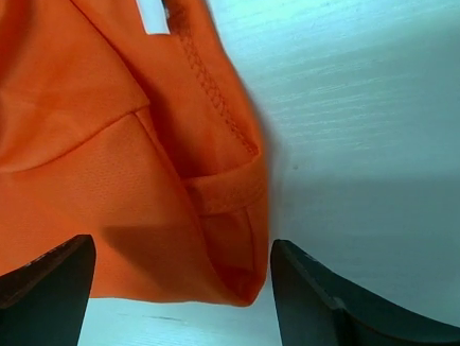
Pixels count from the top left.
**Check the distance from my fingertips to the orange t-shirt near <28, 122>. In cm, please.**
7.5 centimeters

